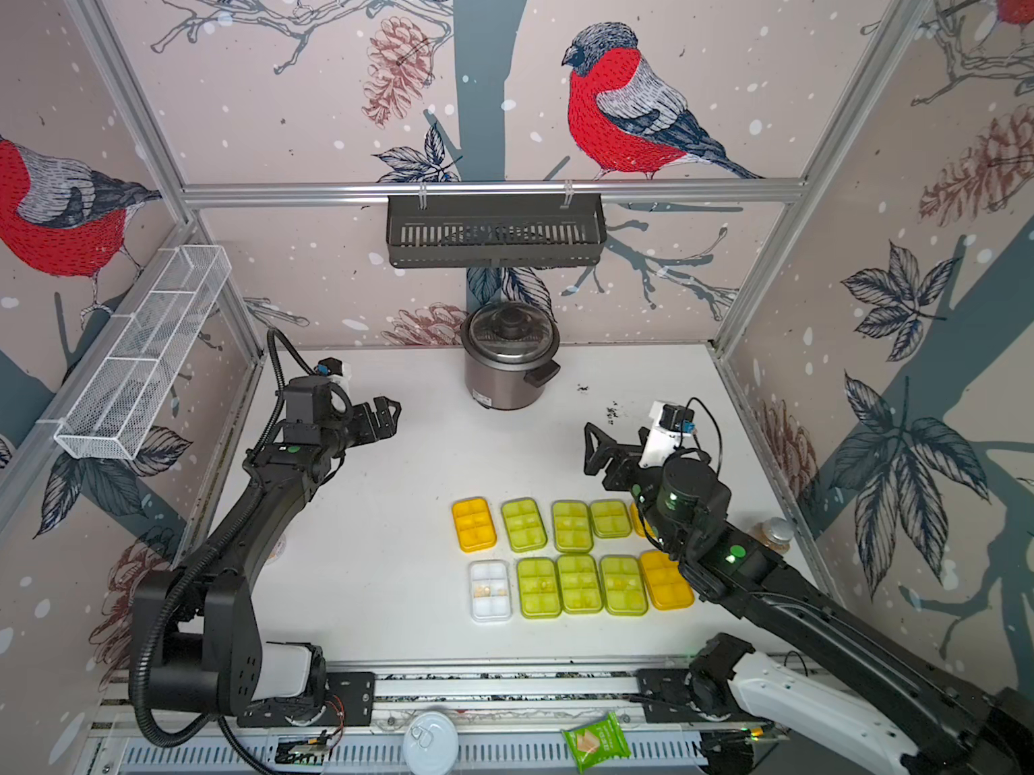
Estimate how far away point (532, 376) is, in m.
0.995
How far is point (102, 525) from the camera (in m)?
0.780
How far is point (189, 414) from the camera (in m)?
1.015
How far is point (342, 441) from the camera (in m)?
0.738
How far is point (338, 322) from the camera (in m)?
1.231
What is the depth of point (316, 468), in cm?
63.2
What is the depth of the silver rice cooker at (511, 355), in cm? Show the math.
Real size: about 25.0 cm
Edge pixels: (509, 300), (513, 410)
Size in the image = sqrt((513 - 509)^2 + (410 - 300)^2) = 110 px
Focal length: about 490 px
Depth = focal length * real size / size in the image = 490 * 25.0 / 110 = 111.4 cm
